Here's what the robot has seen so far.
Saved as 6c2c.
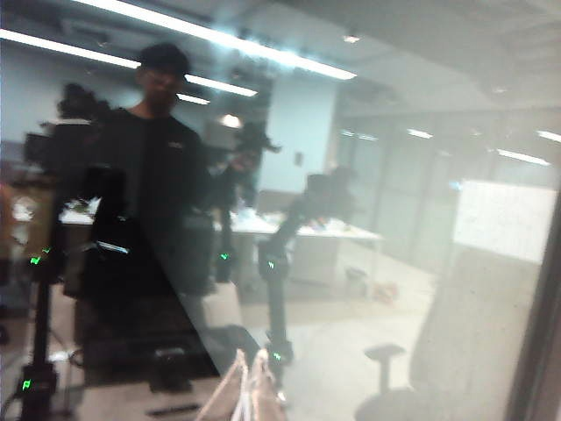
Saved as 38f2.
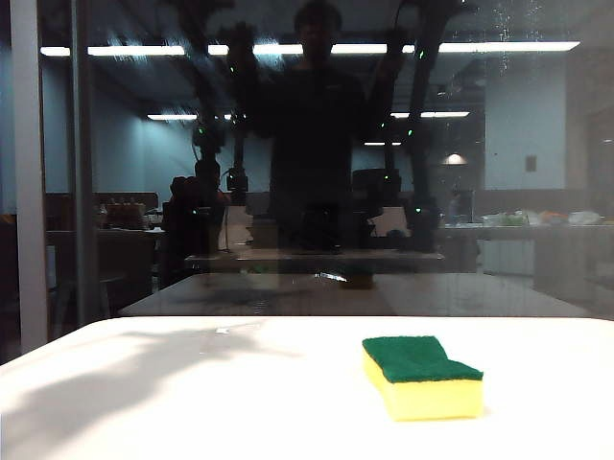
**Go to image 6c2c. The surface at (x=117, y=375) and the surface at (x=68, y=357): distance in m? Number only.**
0.182

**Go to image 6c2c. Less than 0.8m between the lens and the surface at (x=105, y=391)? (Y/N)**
N

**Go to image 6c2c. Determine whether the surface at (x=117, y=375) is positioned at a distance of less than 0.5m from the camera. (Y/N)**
N

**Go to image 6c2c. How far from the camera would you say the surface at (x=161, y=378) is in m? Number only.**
1.135

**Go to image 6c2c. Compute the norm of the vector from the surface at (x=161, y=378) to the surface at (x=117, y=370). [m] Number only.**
0.130

